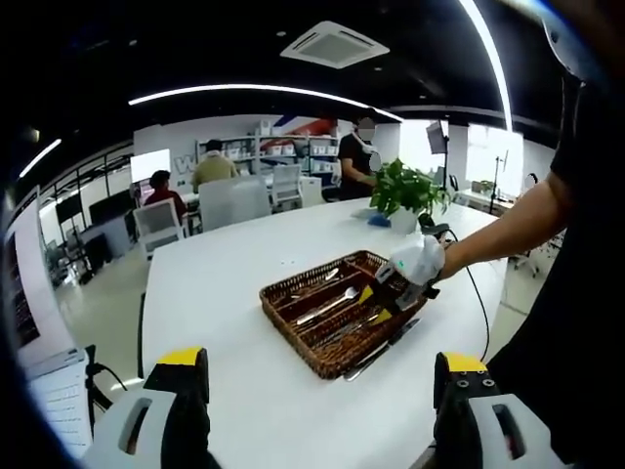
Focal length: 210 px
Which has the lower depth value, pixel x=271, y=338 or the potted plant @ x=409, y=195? pixel x=271, y=338
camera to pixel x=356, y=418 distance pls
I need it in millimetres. 233 mm
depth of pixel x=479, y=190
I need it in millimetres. 3073 mm
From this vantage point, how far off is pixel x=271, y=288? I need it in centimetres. 47 cm
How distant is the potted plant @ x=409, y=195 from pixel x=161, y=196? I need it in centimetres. 224 cm
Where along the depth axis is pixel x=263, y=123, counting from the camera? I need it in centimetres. 438 cm
